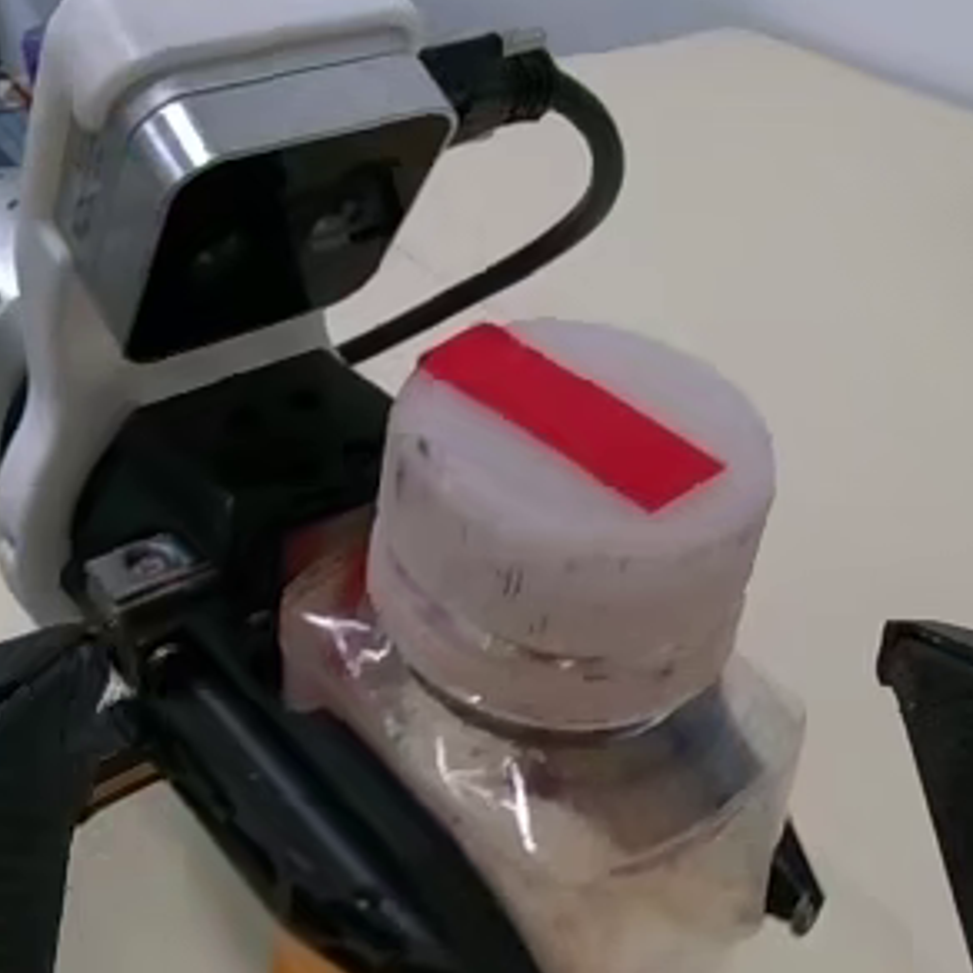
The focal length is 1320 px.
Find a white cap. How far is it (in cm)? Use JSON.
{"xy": [561, 591], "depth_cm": 12.3}
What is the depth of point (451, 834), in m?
0.141
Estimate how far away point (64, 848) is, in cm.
9.3
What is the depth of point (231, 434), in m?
0.196
